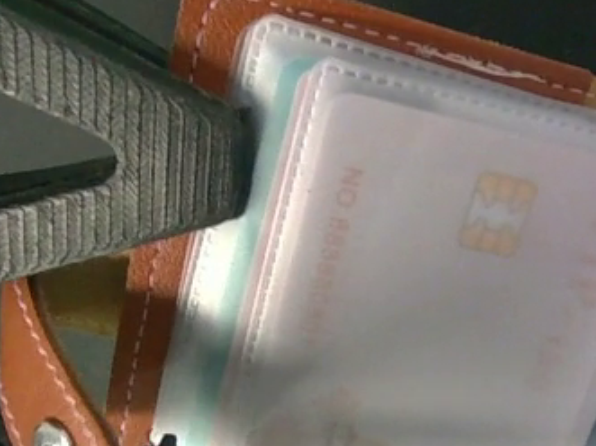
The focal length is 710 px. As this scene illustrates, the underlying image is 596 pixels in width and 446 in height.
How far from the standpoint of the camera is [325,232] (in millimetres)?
95

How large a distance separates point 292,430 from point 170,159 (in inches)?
1.70

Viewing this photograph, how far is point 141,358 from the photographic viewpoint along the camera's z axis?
0.107m

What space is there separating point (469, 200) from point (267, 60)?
0.106 ft

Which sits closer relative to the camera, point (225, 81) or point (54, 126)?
point (225, 81)

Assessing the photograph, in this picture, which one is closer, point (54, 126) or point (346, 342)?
point (346, 342)

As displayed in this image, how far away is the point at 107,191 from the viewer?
94 mm

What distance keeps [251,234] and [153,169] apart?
15 millimetres

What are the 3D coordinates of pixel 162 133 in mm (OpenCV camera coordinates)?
(-17, -11, 92)

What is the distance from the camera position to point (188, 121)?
0.092 metres

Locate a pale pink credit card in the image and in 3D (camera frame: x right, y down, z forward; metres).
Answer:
[431, 360], at (0.019, 0.020, 0.100)

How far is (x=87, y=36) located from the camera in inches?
3.57

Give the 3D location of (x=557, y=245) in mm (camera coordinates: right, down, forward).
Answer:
(36, 3, 94)

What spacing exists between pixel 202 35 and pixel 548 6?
6.2 cm

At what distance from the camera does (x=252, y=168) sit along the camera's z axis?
96 millimetres

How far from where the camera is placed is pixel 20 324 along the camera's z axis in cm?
10.5

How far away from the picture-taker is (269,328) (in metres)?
0.100
